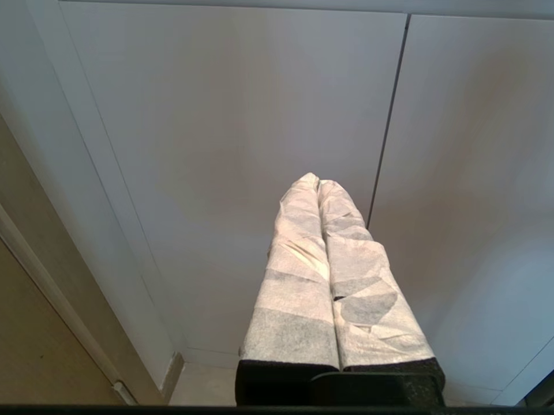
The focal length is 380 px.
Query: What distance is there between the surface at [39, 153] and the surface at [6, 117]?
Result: 7.2 centimeters
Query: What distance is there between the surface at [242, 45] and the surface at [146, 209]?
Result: 38.1 centimeters
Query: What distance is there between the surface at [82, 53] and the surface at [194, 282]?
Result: 53.1 centimeters
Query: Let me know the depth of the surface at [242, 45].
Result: 51.0 centimeters
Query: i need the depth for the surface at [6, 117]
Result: 47.2 centimeters
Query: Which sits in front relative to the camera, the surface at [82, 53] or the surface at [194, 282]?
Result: The surface at [82, 53]
